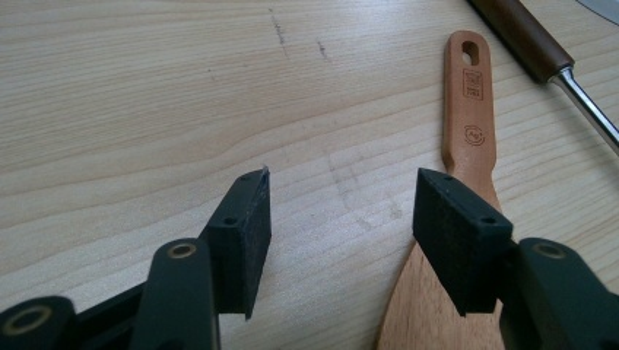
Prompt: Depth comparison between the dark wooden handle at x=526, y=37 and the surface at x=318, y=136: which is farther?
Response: The farther one is the dark wooden handle at x=526, y=37.

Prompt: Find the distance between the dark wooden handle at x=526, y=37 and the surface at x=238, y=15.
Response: Roughly 16.9 centimetres in a straight line.

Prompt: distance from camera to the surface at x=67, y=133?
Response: Roughly 14.6 centimetres from the viewpoint.

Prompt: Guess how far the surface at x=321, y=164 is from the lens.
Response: Its depth is about 15.2 centimetres.

